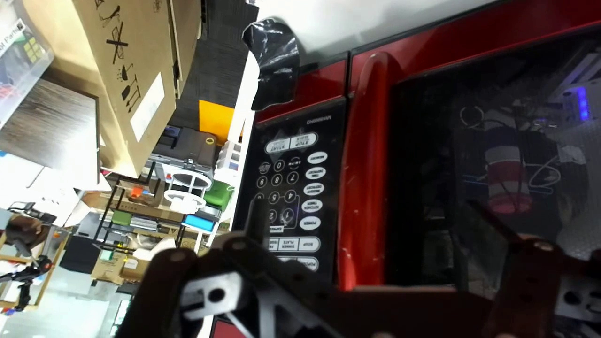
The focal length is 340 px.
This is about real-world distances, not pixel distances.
Query: Report the point-to-point distance between the point at 168,40 and the point at 521,37. Roughly is fine. Spell it out.
Result: One thousand seventy-four millimetres
Query: Taking depth into account, what's the distance between the point at 45,212 and the point at 209,52? Roughly is fine. Spell it out.
Result: One thousand fifty-nine millimetres
Query: Measure how far the point at 40,96 and the point at 128,199 are from each other. Roughly is fine. Spell it out.
Result: One thousand eight hundred twenty-six millimetres
